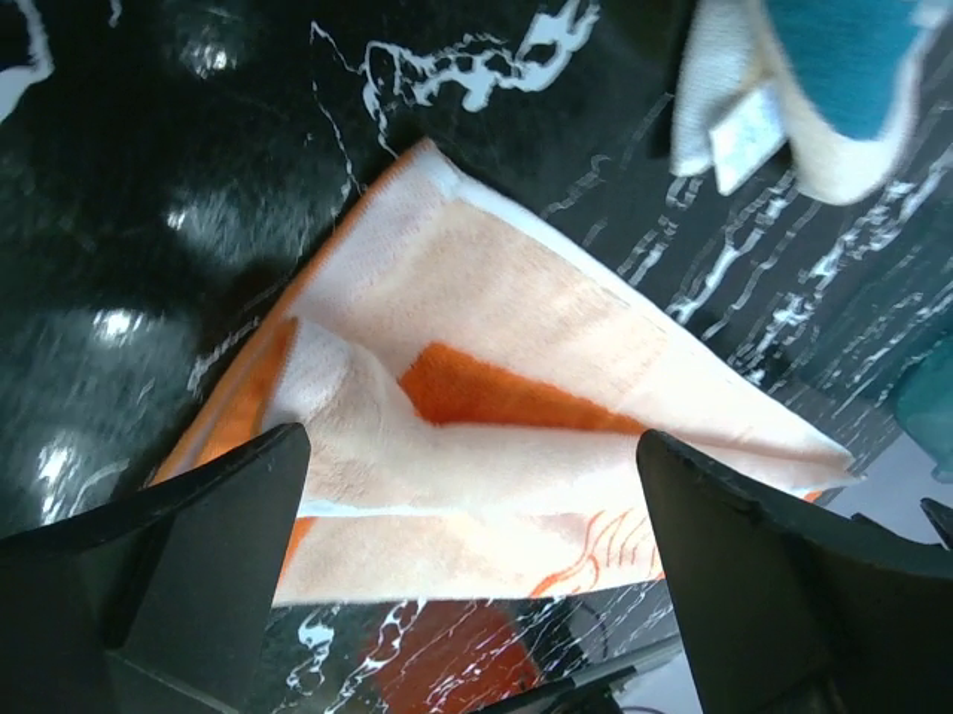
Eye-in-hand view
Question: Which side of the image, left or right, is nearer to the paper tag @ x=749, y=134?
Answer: Right.

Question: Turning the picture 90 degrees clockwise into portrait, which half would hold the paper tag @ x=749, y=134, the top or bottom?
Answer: Bottom.

